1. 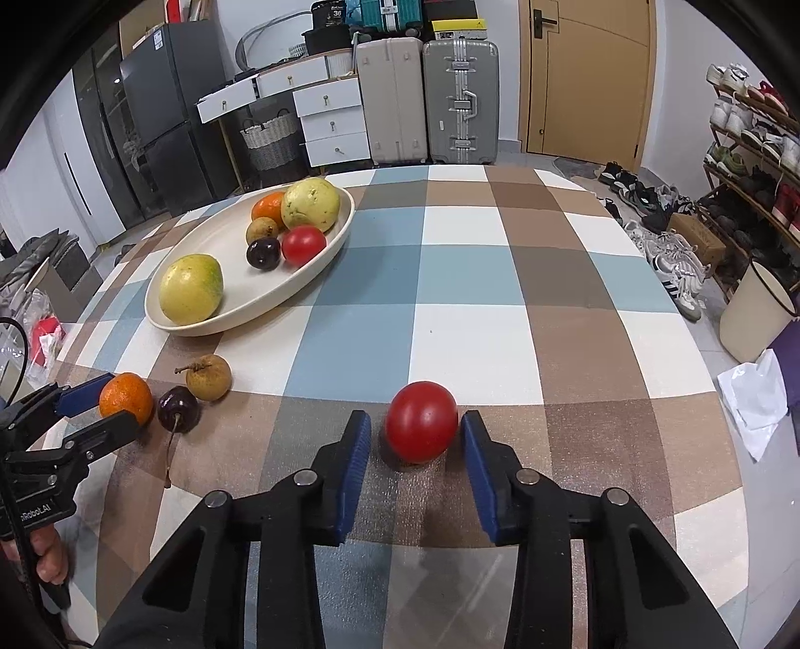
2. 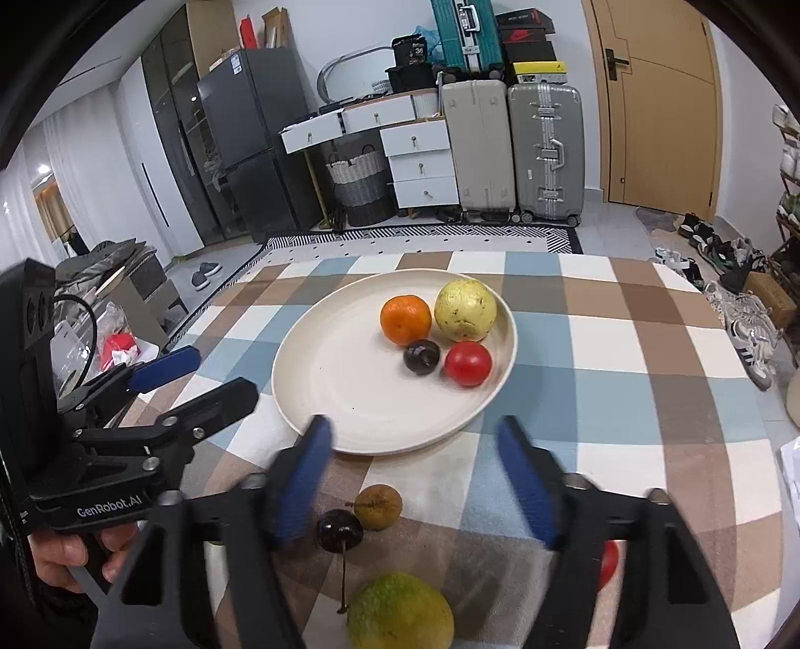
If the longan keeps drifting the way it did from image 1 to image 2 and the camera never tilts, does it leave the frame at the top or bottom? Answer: Bottom.
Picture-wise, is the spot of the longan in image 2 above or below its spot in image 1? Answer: Below.
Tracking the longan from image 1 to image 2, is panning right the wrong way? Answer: No.
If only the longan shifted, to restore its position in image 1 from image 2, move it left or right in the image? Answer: Left.
